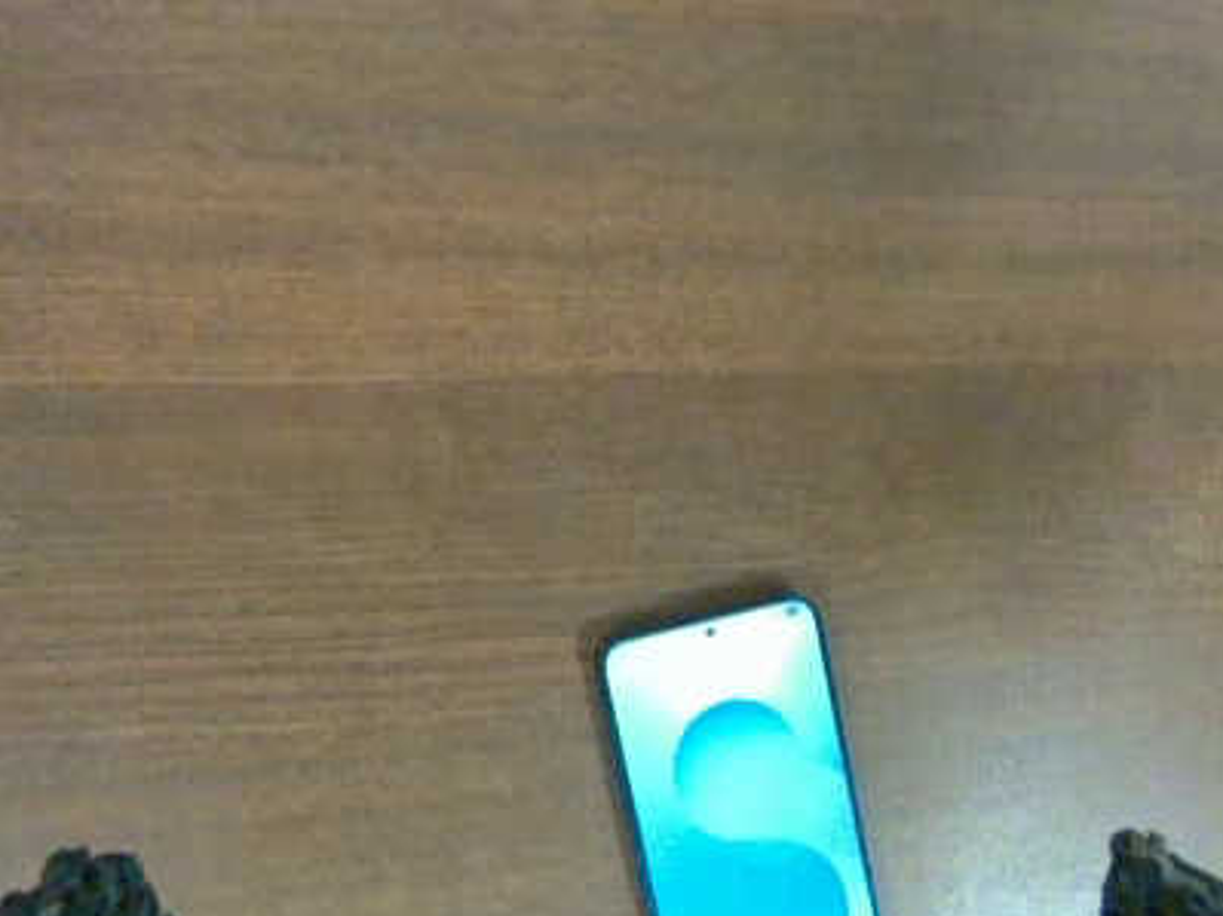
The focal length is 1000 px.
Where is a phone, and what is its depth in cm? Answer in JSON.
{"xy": [718, 684], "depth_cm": 31.8}
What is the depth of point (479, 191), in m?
0.31
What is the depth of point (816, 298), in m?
0.34
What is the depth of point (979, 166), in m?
0.35
